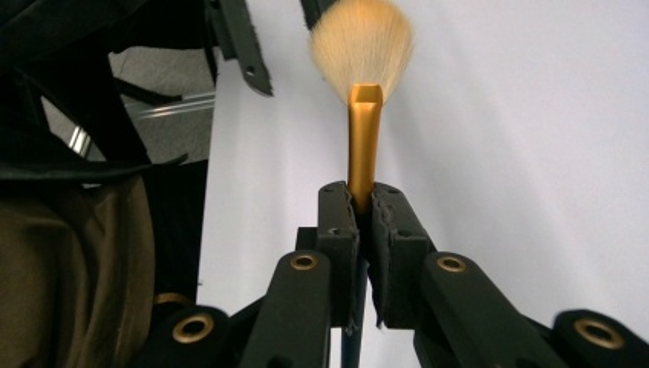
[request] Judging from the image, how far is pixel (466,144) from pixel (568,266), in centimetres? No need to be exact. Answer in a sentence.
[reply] Pixel (466,144) and pixel (568,266) are 10 cm apart.
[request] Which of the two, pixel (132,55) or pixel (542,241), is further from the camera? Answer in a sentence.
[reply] Comparing pixel (542,241) and pixel (132,55), the more distant object is pixel (132,55).
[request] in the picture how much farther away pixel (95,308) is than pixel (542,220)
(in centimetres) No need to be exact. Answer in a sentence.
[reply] In this image, pixel (95,308) is behind pixel (542,220) by roughly 7 cm.
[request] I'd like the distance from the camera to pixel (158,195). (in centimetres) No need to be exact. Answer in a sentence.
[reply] Looking through the camera, pixel (158,195) is about 38 cm away.
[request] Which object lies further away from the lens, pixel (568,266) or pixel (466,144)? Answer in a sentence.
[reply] In terms of distance to the camera, between pixel (568,266) and pixel (466,144) the larger belongs to pixel (466,144).
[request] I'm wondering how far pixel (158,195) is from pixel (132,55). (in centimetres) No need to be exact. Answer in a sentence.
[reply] From pixel (132,55) to pixel (158,195) it is 122 cm.
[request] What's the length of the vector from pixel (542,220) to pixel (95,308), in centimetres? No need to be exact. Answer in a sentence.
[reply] Taking depth into account, pixel (542,220) and pixel (95,308) are 34 cm apart.
